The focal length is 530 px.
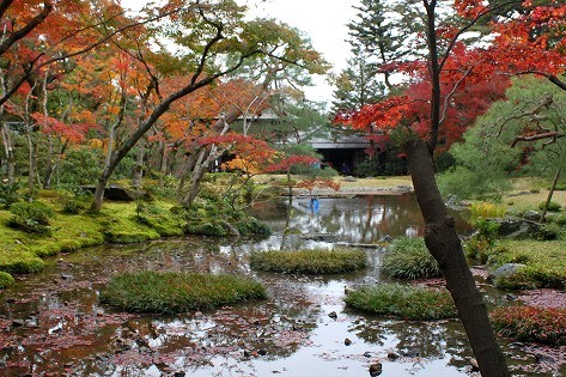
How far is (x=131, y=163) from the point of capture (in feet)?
77.9

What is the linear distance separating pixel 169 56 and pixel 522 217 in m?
12.4

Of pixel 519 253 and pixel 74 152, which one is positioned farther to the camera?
pixel 74 152

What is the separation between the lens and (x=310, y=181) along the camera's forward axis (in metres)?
20.3

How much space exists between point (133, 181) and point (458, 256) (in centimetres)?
1985

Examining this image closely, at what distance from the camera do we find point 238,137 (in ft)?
56.8

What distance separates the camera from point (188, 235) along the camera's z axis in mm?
16943

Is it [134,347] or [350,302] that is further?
[350,302]

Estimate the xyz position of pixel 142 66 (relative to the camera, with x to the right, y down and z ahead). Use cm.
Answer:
(-429, -374, 1614)

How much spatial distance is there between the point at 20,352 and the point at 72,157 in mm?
16010

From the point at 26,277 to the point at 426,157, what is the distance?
29.9 feet

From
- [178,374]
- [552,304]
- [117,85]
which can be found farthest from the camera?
[117,85]

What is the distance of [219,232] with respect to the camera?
1692 cm

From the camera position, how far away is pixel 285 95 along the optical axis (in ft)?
82.0

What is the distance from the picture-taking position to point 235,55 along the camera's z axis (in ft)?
56.4

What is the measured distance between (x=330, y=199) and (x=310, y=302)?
20.0 metres

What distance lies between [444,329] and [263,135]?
21508mm

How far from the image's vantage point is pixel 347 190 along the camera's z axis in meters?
30.9

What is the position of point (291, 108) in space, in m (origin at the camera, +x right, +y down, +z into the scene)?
(0.47, -4.55, 30.01)

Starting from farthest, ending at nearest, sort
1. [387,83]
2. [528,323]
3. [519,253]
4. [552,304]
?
[519,253], [552,304], [528,323], [387,83]

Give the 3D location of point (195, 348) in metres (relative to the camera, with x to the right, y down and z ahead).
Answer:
(-1.06, 1.94, 6.50)

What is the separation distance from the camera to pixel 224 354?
637 centimetres

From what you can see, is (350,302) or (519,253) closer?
(350,302)
